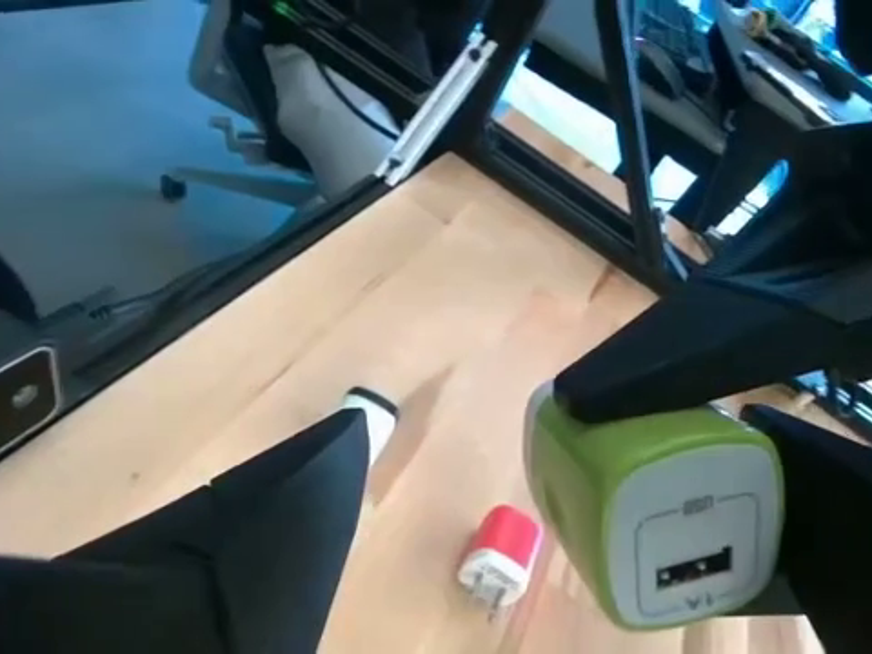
<question>Is the green adapter at 671,515 less than 6.4 cm away from the gripper tips or not?
A. No B. Yes</question>
<answer>B. Yes</answer>
